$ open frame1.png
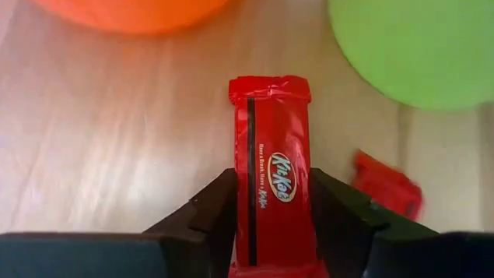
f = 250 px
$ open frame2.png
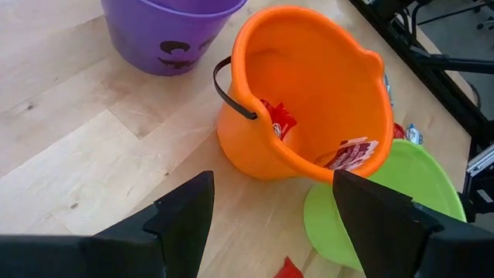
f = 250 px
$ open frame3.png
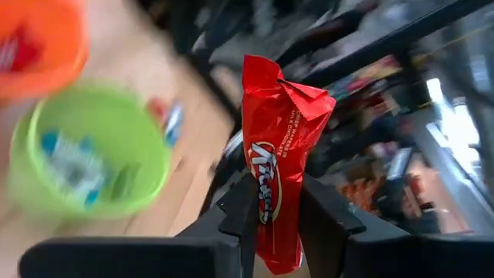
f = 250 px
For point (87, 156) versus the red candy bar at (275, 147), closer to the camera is the red candy bar at (275, 147).
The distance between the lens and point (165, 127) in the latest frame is fifty centimetres.
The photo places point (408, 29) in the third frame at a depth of fifty-three centimetres.
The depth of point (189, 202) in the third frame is forty-nine centimetres.
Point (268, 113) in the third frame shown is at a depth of nine centimetres.
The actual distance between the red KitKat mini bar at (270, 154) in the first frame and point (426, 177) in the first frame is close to nine centimetres.
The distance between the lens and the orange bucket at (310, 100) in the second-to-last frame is thirty-two centimetres.
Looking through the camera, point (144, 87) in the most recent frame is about fifty-one centimetres away.
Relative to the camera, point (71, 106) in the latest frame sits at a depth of twenty-nine centimetres.
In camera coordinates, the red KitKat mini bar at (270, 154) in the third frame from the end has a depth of ten centimetres.
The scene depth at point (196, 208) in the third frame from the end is seven centimetres.
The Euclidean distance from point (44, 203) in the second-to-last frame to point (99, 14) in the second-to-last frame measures twenty-two centimetres.
